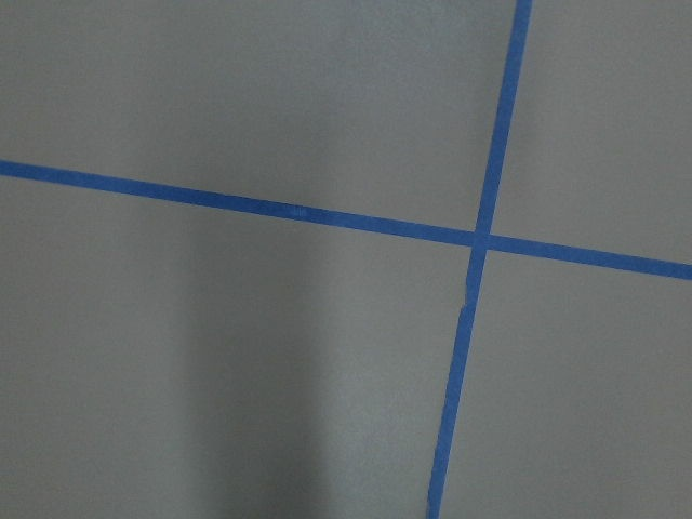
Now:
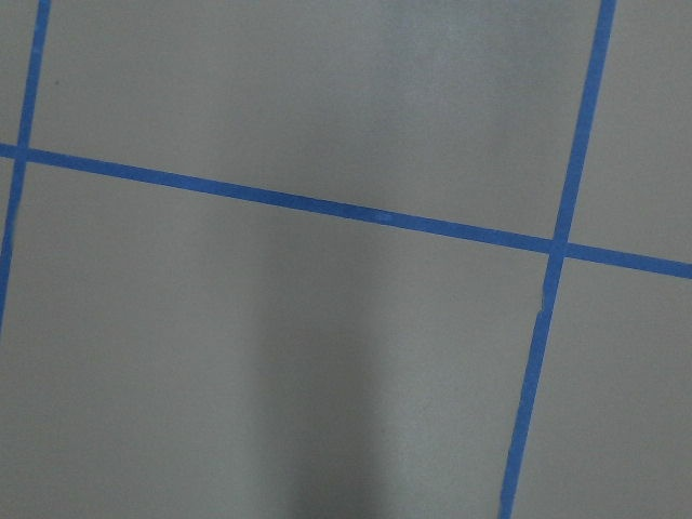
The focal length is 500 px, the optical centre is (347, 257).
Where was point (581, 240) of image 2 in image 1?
[503, 232]
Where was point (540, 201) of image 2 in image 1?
[461, 193]
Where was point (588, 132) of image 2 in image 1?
[508, 121]
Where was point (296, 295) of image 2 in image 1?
[215, 298]
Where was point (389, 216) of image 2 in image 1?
[309, 212]
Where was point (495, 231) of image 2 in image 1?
[418, 225]
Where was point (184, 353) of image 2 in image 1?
[97, 362]
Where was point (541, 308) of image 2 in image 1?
[465, 302]
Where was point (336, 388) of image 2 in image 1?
[261, 392]
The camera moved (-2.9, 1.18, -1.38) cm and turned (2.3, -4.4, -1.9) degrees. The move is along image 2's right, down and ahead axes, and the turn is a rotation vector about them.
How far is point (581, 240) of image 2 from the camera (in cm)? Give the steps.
Match in image 1: (503, 232)
Lens distortion: small
Without the rotation = (503, 232) rotated by (-2.3, 4.4, 1.9) degrees = (547, 258)
Disparity in x = 547 − 581 = -34 px
Pixels from centre = 547 − 347 = 200 px
Depth = (focal length × move right − pixels from centre × move ahead) / disparity = (500 × (-2.9) − 200 × (-1.38)) / (-34) = (-1450 − (-276)) / (-34) = -1174 / (-34) = 34.5 cm
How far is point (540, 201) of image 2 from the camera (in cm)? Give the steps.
Match in image 1: (461, 193)
Lens distortion: small
Without the rotation = (461, 193) rotated by (-2.3, 4.4, 1.9) degrees = (503, 217)
Disparity in x = 503 − 540 = -37 px
Pixels from centre = 503 − 347 = 156 px
Depth = (focal length × move right − pixels from centre × move ahead) / disparity = (500 × (-2.9) − 156 × (-1.38)) / (-37) = (-1450 − (-215.28)) / (-37) = -1234.72 / (-37) = 33.4 cm
